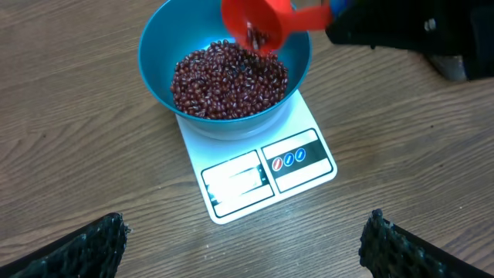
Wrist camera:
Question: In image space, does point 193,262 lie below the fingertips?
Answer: Yes.

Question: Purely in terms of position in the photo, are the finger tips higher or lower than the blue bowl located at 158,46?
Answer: Lower.

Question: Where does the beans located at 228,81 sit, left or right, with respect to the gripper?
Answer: Left.

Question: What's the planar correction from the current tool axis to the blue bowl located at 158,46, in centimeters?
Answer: Left: 9.5 centimeters; up: 4.4 centimeters.

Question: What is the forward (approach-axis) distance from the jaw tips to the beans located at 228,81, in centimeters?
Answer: About 21.3 centimeters.

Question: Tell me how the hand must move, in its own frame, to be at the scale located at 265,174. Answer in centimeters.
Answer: Right: 2.0 centimeters; down: 8.6 centimeters; forward: 16.5 centimeters.

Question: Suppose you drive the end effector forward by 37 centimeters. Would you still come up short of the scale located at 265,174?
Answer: No.

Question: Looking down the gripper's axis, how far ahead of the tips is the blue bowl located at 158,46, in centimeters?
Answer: About 21.2 centimeters.

